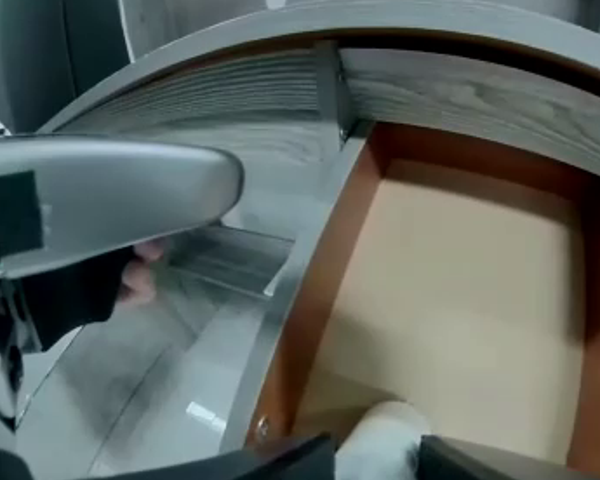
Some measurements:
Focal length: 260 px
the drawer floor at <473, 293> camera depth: 0.142 m.
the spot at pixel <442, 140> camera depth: 0.191 m.
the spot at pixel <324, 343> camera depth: 0.162 m.
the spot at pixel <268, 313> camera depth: 0.123 m.
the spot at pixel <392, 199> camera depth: 0.205 m.
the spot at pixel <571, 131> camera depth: 0.096 m.
